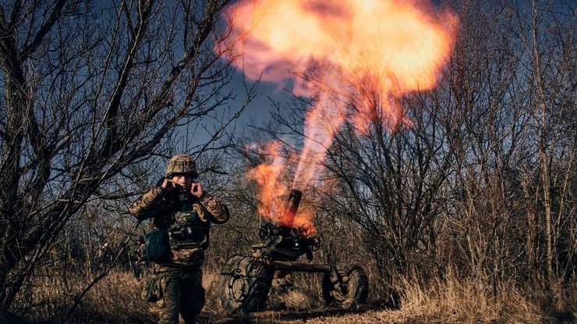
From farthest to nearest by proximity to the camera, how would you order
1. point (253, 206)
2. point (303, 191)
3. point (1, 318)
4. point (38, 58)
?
point (253, 206) > point (303, 191) > point (38, 58) > point (1, 318)

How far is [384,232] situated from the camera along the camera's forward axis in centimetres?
954

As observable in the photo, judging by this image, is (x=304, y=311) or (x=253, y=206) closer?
(x=304, y=311)

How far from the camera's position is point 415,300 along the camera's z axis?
7.46 m

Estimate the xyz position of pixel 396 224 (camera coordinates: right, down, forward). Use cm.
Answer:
(217, 125, 902)

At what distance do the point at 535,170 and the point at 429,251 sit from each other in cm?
234

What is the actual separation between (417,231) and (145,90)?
590 cm

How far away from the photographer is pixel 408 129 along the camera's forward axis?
9.11 m

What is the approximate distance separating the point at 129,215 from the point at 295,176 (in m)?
4.67

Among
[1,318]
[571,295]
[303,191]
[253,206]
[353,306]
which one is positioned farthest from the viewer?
[253,206]

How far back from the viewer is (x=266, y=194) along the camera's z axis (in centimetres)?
1658

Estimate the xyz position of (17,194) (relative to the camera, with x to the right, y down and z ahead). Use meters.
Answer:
(-3.20, 0.38, 5.29)

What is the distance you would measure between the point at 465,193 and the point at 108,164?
561 cm

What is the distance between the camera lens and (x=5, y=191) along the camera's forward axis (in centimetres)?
520

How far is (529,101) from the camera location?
319 inches

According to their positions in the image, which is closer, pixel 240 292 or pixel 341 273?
pixel 240 292

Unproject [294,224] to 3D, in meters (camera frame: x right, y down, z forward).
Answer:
(0.12, 1.28, 9.22)

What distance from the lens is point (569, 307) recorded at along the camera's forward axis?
6469 mm

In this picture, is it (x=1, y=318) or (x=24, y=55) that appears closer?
(x=1, y=318)

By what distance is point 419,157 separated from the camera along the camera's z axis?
9.05 metres

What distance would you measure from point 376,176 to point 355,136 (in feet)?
3.23

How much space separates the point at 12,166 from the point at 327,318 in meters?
5.12

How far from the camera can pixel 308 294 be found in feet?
30.8
